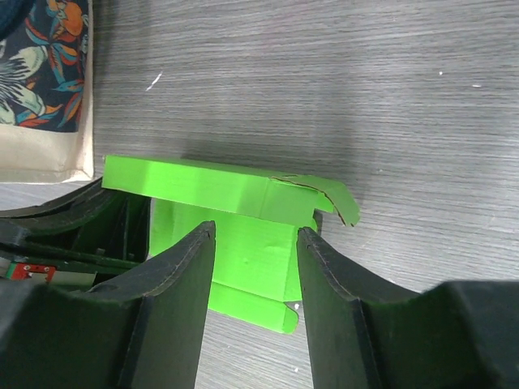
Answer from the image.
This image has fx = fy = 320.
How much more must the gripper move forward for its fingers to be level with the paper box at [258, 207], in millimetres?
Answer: Approximately 20 mm.
